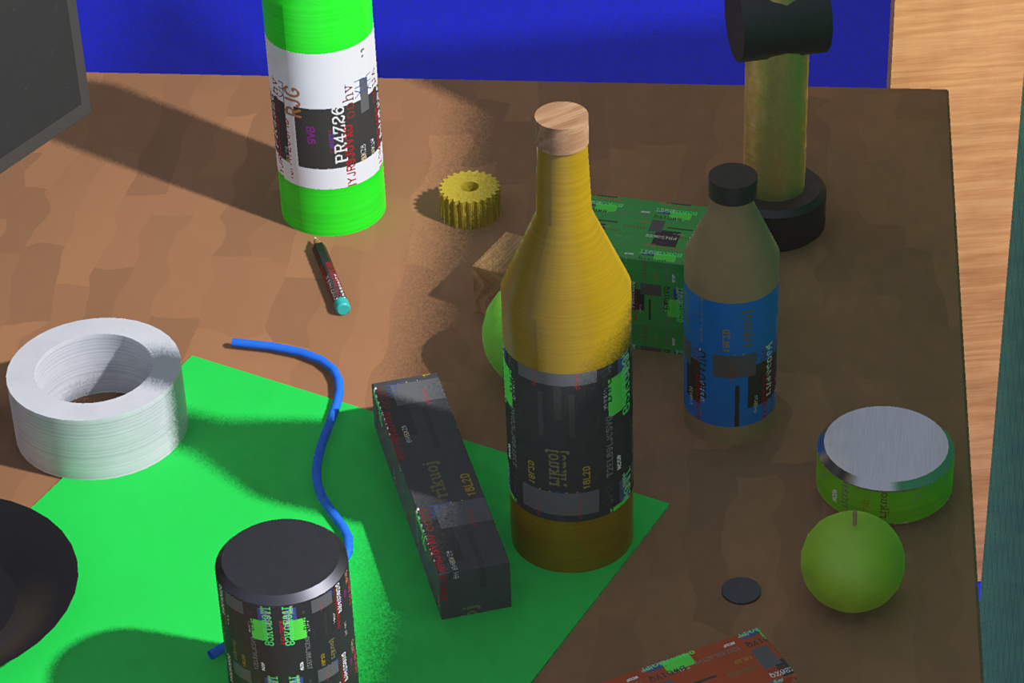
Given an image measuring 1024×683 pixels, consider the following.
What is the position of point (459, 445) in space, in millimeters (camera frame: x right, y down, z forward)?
(-33, 65, 1762)

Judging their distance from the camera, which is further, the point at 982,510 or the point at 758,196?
the point at 982,510

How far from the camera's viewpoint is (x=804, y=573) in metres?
1.67

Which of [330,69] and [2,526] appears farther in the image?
[330,69]

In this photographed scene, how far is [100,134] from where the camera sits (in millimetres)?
2153

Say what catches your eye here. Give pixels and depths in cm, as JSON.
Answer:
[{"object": "box", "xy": [441, 497], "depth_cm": 172.1}]

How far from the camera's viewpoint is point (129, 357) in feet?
6.10

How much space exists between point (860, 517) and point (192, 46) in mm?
2102

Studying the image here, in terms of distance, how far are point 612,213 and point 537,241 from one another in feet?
1.01

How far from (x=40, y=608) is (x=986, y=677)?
975 millimetres

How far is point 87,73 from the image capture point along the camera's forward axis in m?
2.23

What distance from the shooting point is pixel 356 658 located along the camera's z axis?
1.61 m

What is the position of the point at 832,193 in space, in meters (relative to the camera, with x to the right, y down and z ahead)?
(0.233, -0.107, 2.052)

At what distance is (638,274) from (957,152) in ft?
2.12

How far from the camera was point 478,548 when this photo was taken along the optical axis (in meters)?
1.68

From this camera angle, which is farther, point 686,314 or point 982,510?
point 982,510

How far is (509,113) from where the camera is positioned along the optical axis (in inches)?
84.99

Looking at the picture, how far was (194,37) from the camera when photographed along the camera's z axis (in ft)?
11.93
